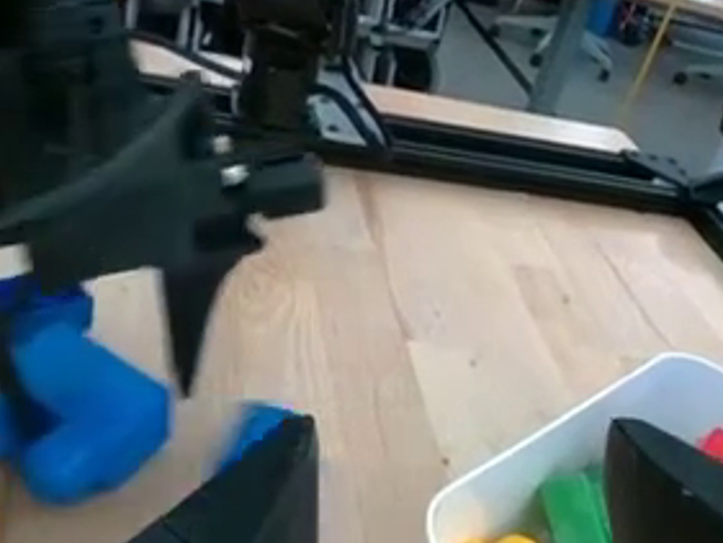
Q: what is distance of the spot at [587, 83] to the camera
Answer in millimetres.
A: 3630 mm
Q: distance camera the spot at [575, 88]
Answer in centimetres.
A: 351.8 cm
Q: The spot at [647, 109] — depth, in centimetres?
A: 352.7 cm
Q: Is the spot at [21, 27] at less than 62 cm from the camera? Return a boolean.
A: true
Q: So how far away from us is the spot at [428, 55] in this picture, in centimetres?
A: 227.9 cm
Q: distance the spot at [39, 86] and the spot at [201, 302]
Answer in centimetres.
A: 11.2 cm
